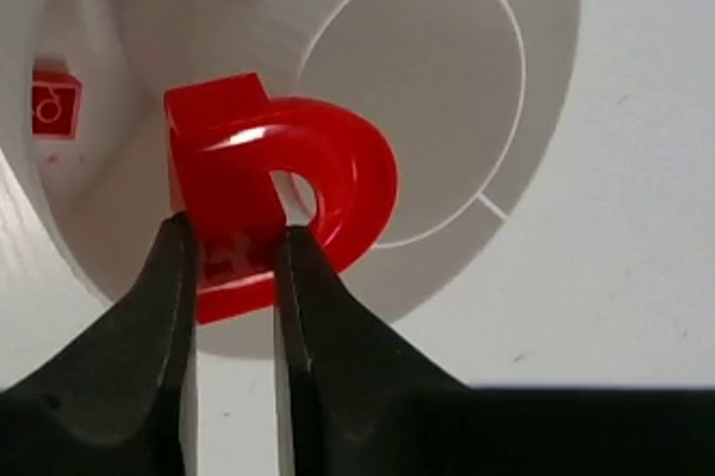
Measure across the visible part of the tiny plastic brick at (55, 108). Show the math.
Physical span ~ 1.9 cm
Edge pixels: (55, 72), (55, 138)
Span in the image = 138 - 72 = 66 px
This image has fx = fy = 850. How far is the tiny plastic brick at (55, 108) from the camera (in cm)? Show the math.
Distance = focal length * physical span / span in the image = 850 * 1.9 / 66 = 24.5 cm
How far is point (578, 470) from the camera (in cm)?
3.2
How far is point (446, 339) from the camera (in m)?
0.38
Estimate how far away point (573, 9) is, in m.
0.22
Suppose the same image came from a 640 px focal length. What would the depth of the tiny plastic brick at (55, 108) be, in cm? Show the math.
Distance = focal length * physical span / span in the image = 640 * 1.9 / 66 = 18.4 cm
